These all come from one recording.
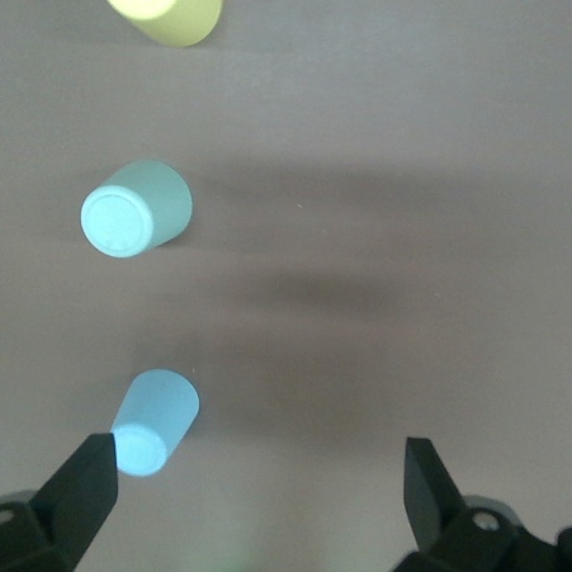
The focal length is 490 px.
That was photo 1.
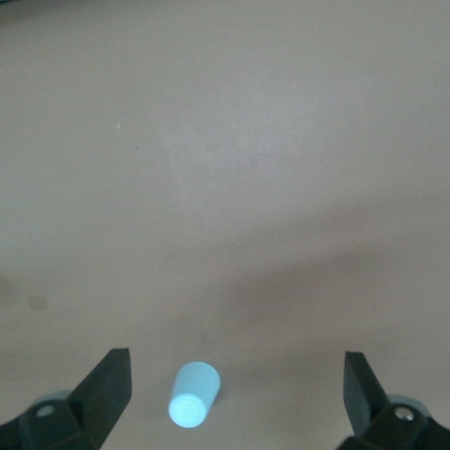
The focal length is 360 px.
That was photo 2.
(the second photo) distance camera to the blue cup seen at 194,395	53.7 cm
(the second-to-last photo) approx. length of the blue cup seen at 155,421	10.3 cm
